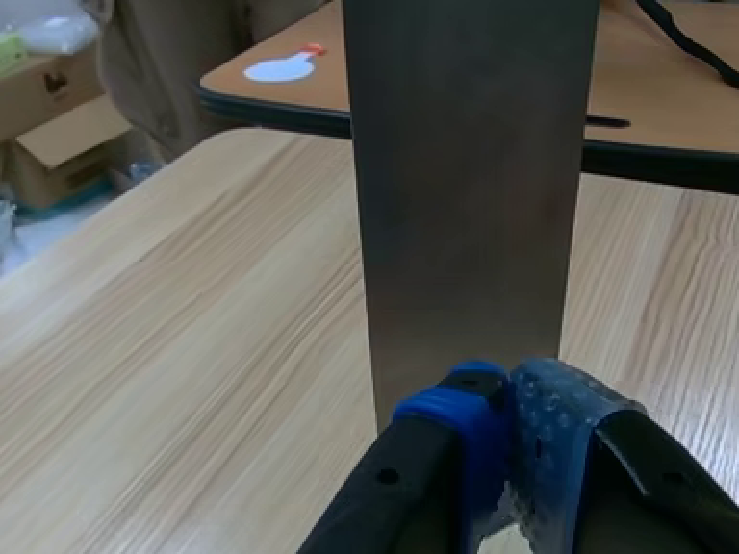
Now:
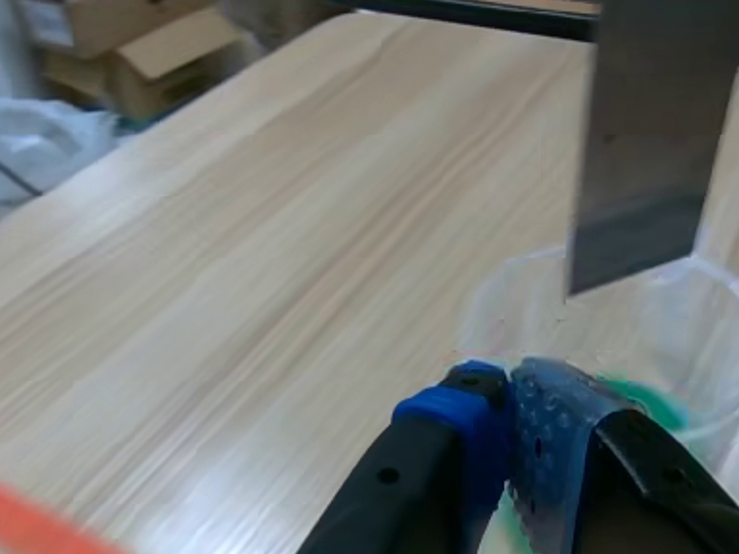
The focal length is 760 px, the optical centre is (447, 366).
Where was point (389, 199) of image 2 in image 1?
[266, 347]
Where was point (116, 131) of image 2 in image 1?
[15, 221]
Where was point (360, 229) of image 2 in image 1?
[234, 386]
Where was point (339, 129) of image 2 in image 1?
[216, 266]
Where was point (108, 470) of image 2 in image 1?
out of view
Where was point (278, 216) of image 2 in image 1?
[146, 374]
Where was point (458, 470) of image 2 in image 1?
on the gripper
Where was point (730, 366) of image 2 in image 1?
out of view
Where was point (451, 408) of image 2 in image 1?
on the gripper
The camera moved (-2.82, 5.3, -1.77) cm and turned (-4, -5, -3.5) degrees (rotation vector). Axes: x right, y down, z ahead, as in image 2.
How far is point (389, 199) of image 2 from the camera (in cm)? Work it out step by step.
In image 1: (266, 347)
Lens distortion: small
Corrected for the turn = (266, 347) rotated by (4, 5, 3.5) degrees = (337, 286)
Parallax in y = 286 - 199 = 87 px
Pixels from centre = 286 - 366 = -80 px
Depth = (focal length * move down - pixels from centre * move ahead) / parallax = (760 * 5.3 - (-80) * (-1.77)) / 87 = (4028 - 141.6) / 87 = 3886.4 / 87 = 44.7 cm
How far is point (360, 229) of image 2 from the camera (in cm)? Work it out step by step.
In image 1: (234, 386)
Lens distortion: small
Corrected for the turn = (234, 386) rotated by (4, 5, 3.5) degrees = (305, 322)
Parallax in y = 322 - 229 = 93 px
Pixels from centre = 322 - 366 = -44 px
Depth = (focal length * move down - pixels from centre * move ahead) / parallax = (760 * 5.3 - (-44) * (-1.77)) / 93 = (4028 - 77.88) / 93 = 3950.12 / 93 = 42.5 cm
